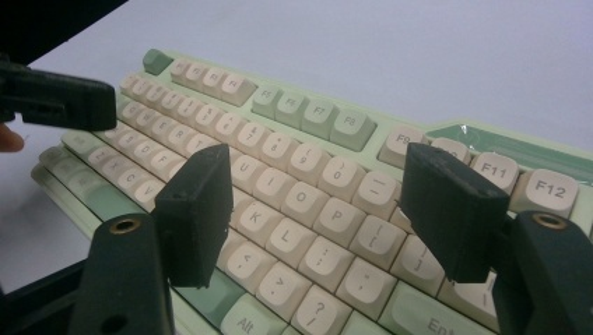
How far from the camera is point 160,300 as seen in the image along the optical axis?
0.050m

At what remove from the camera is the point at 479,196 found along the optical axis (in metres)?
0.068

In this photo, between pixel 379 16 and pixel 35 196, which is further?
pixel 379 16

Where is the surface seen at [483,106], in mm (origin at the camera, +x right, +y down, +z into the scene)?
(117, -38, 189)

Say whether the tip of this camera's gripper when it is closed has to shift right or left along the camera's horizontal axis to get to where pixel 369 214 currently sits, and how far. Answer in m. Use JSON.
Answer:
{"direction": "right", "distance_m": 0.023}

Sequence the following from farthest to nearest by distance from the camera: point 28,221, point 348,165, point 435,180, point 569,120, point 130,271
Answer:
point 28,221 > point 569,120 > point 348,165 > point 435,180 > point 130,271

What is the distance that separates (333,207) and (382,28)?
0.195m

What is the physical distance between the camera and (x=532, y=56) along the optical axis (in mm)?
204

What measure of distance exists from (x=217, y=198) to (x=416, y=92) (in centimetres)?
17.4

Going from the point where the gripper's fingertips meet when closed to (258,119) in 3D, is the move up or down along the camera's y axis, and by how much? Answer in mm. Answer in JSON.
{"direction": "up", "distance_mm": 36}

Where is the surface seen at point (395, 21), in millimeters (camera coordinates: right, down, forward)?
(86, -126, 261)

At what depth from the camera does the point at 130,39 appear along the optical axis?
1.174ft

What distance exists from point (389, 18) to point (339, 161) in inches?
7.37

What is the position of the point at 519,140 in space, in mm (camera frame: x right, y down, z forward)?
(99, -12, 134)

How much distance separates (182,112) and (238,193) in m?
0.078

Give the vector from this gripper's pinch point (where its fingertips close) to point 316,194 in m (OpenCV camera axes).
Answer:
(0.001, 0.006, 0.028)

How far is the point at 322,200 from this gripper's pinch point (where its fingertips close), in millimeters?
29

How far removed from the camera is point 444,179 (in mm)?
77

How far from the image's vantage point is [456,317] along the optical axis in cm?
10.2

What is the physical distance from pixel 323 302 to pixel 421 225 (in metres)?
0.051

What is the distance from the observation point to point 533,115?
0.581 feet

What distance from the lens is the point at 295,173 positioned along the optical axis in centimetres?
15.2

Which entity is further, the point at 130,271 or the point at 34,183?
the point at 34,183

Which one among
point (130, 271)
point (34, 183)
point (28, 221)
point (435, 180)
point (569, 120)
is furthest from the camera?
point (34, 183)

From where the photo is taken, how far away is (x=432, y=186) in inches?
3.21

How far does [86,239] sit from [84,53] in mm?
277

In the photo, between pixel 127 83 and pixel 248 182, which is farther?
pixel 127 83
